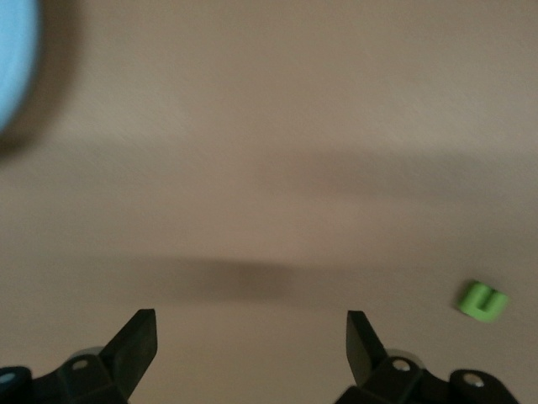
How far laterally do the gripper fingers have to travel to be aligned with the blue plate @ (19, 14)? No need to be exact. Use a full sentence. Answer: The lateral offset of the blue plate from the gripper fingertips is 5 inches left.
Could you estimate how far the blue plate is from the camera? No need to be exact. Use a full sentence. Answer: Judging by eye, the blue plate is 7 inches from the camera.
